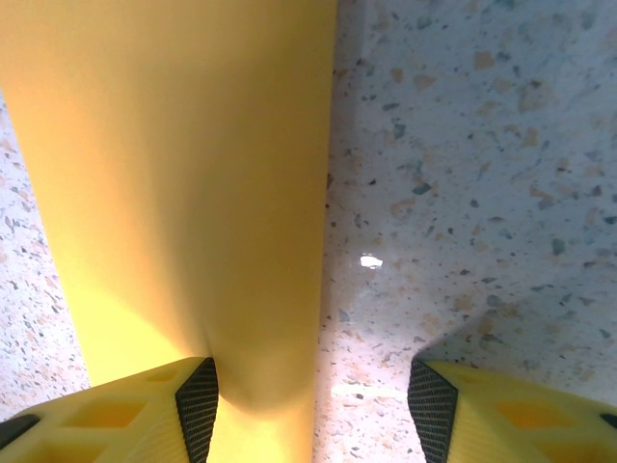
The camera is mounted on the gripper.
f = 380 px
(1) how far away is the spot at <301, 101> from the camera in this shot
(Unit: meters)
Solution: Somewhere near 0.069 m.
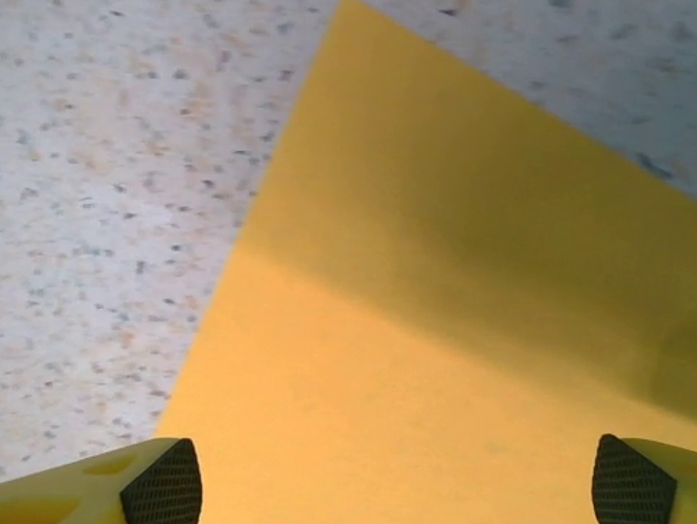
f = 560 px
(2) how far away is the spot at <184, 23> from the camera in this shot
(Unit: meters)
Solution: Somewhere near 0.134 m.
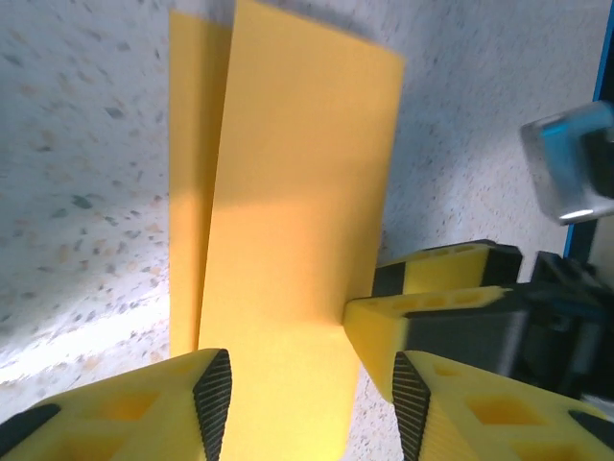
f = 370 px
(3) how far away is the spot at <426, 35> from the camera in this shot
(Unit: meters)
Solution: Somewhere near 0.196 m.
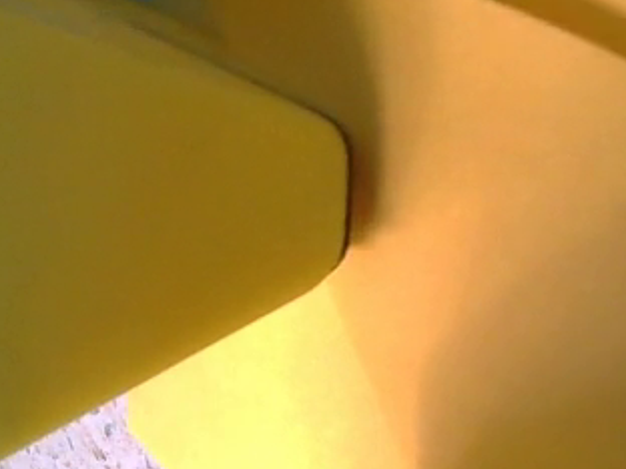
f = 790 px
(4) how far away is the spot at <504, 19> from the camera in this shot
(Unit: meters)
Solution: Somewhere near 0.066 m.
